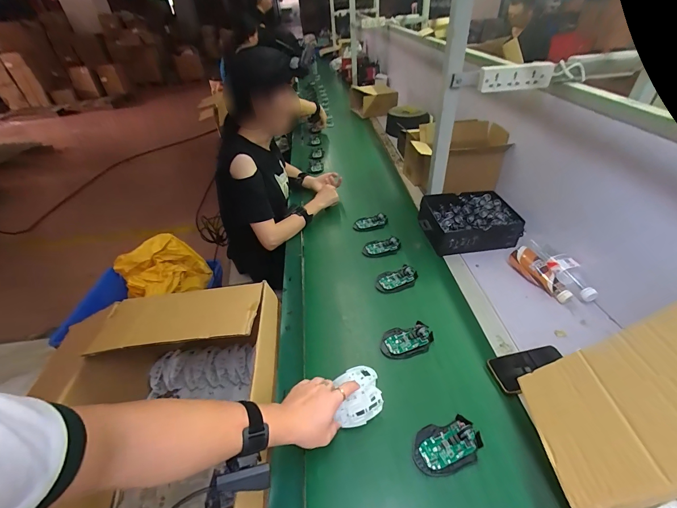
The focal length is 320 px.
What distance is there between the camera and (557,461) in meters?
0.389

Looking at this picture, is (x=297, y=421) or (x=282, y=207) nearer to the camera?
(x=297, y=421)

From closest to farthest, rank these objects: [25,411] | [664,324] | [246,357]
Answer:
[25,411]
[664,324]
[246,357]

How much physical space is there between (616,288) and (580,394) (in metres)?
0.920

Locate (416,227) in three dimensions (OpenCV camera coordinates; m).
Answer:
(0.235, -0.082, 0.968)

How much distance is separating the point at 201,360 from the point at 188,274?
0.712 meters

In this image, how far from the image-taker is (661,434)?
13.15 inches

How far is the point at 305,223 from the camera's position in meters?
1.010

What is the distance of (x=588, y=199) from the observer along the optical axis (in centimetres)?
104.9

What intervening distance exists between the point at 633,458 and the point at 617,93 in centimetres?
88.6

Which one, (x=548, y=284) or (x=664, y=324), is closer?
(x=664, y=324)

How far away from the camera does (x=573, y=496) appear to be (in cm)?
35.6

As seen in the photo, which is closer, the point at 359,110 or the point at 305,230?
the point at 305,230

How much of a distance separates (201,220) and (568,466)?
4.028 ft

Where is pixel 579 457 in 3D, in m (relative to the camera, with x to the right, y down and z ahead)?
(0.283, 0.240, 0.376)

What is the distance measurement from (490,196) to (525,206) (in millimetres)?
260

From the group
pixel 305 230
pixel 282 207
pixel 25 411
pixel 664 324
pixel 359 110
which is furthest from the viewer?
pixel 359 110

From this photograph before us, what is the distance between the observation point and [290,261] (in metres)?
0.905

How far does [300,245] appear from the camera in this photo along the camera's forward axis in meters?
0.965

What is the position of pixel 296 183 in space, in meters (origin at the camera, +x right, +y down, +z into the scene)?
(-0.160, -0.265, 1.205)

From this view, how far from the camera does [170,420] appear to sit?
34.9 centimetres

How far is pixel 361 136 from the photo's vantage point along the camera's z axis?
1666 mm

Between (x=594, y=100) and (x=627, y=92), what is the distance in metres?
0.105
